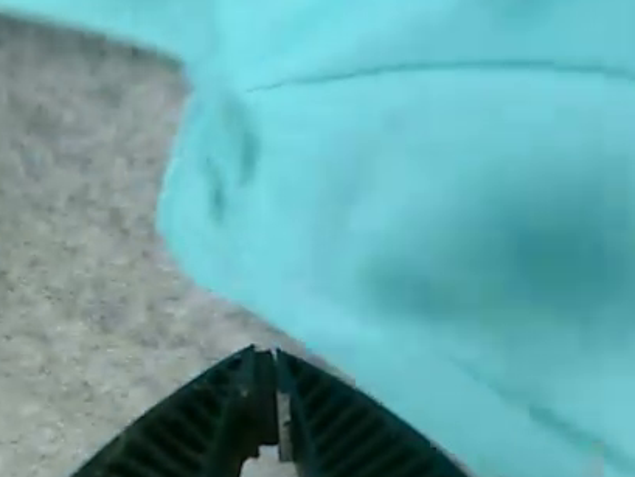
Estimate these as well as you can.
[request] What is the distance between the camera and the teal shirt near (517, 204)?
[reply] 13.5 cm.
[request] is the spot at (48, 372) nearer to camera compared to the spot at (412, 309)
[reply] No.
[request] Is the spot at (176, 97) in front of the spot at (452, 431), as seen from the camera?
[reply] Yes.
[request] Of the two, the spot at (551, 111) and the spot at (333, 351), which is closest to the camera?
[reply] The spot at (551, 111).
